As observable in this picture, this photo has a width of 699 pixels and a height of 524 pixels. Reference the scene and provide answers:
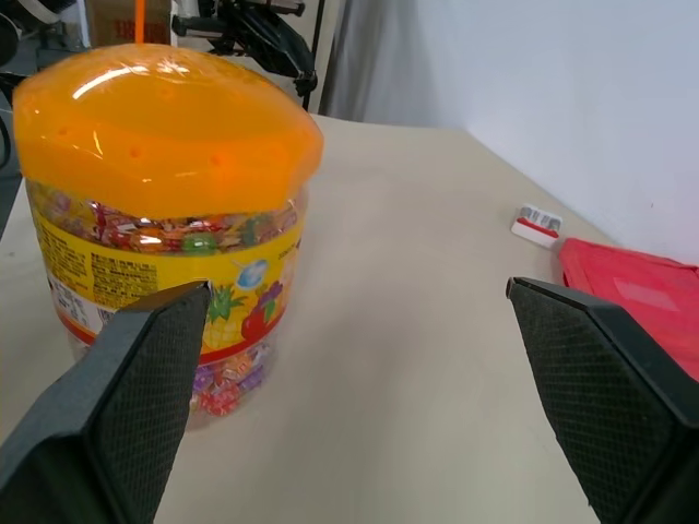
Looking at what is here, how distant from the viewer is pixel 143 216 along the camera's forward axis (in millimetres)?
170

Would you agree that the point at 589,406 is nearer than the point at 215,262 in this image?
Yes

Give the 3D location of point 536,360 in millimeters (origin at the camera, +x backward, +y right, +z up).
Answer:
(-90, 41, -22)

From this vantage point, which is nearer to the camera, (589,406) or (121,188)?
(589,406)

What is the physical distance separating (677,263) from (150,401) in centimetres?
71.5

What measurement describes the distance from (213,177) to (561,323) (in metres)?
0.137

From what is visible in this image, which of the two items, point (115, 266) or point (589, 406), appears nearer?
point (589, 406)

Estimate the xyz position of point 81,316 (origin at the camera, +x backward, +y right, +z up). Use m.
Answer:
(-0.207, -0.126, -0.028)

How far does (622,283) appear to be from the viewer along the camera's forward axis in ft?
1.701

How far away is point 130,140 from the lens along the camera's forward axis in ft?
0.535

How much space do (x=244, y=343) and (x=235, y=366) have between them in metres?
0.026

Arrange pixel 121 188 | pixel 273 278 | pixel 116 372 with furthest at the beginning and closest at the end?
pixel 273 278, pixel 121 188, pixel 116 372

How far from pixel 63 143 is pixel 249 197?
72mm

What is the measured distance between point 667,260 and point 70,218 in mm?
703

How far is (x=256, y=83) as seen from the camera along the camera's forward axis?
215 mm

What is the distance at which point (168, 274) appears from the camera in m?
0.189

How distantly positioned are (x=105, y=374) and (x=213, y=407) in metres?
0.228

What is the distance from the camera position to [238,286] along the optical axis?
8.18 inches

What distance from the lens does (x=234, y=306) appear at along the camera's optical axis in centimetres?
21.5

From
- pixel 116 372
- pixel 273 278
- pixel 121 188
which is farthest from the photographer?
pixel 273 278

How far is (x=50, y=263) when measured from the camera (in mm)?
198

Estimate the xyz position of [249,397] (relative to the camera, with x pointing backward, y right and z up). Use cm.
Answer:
(-30.0, -6.4, -9.7)

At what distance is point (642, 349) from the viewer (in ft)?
0.216
